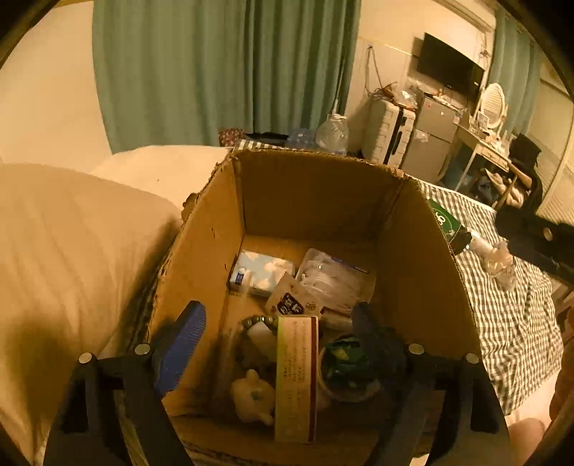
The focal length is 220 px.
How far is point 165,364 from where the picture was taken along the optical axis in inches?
2.53

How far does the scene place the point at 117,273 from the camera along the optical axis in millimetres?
173

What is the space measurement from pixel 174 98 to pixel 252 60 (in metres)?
1.143

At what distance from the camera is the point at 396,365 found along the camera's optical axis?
6.3 centimetres

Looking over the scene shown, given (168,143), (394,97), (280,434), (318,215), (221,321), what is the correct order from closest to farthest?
(280,434)
(221,321)
(318,215)
(168,143)
(394,97)

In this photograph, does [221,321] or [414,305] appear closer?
[414,305]

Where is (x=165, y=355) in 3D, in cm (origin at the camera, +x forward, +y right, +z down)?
(6.7, -4.2, 4.1)

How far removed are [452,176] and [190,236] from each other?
7.645 feet

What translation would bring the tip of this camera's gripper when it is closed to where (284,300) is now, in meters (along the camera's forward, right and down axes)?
(0.114, 0.007, 0.027)

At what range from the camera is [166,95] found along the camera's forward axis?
0.703m

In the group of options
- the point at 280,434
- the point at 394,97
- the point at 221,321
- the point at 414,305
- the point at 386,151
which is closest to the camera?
the point at 280,434

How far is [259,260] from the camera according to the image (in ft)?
0.926

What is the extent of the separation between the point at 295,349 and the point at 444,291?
13.9cm

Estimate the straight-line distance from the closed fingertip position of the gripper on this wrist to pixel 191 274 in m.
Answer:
0.079

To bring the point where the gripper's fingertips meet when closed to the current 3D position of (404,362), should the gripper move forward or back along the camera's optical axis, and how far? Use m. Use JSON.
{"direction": "back", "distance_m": 0.067}

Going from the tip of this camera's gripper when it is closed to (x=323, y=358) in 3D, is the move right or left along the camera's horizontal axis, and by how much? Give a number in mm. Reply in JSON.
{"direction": "right", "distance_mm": 49}

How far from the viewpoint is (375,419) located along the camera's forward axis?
172 millimetres

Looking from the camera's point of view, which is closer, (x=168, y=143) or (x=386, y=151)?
(x=168, y=143)

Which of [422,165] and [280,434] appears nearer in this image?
[280,434]

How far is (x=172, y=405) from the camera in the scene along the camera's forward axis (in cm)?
12.1

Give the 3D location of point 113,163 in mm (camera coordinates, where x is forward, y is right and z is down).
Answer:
(448, -448, -221)

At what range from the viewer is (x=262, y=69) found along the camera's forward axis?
4.820 ft

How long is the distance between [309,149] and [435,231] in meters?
1.473

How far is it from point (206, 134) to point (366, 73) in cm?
143.8

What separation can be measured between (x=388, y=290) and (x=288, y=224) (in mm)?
165

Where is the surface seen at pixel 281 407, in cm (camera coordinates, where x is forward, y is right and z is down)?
(12.6, 0.2, 11.5)

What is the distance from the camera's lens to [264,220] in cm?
30.8
